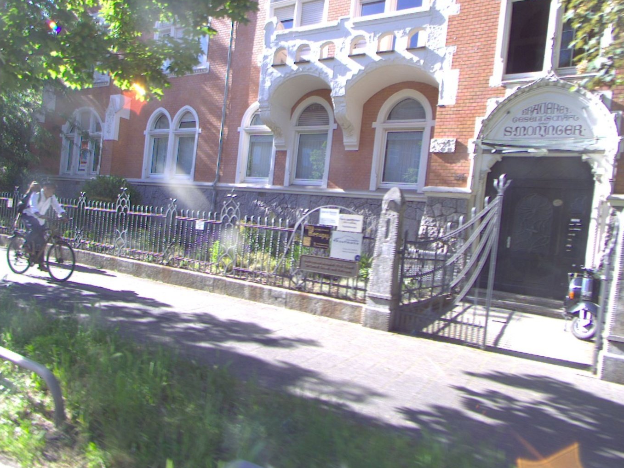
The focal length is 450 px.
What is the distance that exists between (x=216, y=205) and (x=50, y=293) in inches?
362

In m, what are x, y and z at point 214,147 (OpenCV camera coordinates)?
(-3.47, -2.95, 16.02)

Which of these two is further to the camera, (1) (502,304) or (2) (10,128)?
(2) (10,128)

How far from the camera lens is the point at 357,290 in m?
6.74

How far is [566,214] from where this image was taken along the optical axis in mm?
10037

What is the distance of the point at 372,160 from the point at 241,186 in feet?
15.2

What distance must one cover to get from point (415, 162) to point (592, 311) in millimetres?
6550

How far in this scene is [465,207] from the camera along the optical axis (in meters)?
10.6

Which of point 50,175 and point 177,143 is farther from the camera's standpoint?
point 50,175

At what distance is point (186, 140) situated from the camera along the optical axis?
17.4 m

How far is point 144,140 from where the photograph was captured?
17857 millimetres

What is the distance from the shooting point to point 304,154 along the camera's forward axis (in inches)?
581

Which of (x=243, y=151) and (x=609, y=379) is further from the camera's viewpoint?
(x=243, y=151)

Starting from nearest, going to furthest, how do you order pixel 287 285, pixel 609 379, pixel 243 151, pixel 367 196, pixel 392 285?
pixel 609 379 < pixel 392 285 < pixel 287 285 < pixel 367 196 < pixel 243 151

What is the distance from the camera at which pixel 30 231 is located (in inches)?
306

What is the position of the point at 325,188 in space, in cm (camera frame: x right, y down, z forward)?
(39, -130, 1379)

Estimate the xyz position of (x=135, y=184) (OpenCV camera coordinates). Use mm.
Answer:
(-7120, -1936, 17925)

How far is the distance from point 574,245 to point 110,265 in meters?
9.86

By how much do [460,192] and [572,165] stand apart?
90.2 inches

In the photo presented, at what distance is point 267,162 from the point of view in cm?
1543

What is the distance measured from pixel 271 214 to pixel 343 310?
584 centimetres

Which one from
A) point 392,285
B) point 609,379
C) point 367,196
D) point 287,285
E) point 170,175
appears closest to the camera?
point 609,379

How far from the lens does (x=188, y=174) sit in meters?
17.3
